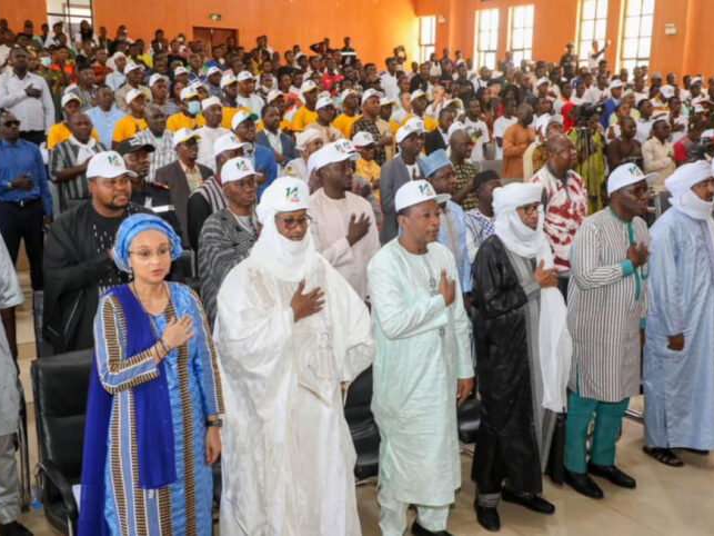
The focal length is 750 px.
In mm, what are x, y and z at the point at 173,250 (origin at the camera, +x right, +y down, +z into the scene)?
(-755, -71, 3085)

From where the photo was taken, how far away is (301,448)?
333 cm

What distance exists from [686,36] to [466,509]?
826 inches

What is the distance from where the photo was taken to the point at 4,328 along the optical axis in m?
3.99

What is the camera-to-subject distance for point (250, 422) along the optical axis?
3291mm

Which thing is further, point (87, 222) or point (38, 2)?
point (38, 2)

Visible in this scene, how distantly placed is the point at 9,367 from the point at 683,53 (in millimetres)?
22158

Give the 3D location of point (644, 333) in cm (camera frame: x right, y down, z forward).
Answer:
(189, 43, 490)

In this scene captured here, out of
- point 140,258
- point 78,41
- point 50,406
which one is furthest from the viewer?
point 78,41

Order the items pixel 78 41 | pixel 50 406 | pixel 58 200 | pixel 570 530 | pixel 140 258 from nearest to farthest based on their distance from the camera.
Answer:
pixel 140 258, pixel 50 406, pixel 570 530, pixel 58 200, pixel 78 41

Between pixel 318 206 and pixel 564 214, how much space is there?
1.93 metres

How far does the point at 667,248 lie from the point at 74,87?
8289mm

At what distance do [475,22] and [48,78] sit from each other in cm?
1899

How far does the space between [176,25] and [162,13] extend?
22.2 inches

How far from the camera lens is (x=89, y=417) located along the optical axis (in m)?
2.92

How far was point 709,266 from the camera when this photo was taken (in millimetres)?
4808

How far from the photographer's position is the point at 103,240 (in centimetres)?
404

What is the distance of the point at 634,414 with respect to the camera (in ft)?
18.5

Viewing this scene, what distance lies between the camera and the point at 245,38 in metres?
25.3

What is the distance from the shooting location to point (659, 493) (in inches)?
182

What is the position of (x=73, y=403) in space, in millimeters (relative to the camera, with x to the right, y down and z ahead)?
(-1338, 638, 3538)

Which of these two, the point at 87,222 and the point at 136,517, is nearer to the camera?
the point at 136,517

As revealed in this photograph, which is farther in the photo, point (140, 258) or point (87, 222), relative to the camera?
point (87, 222)
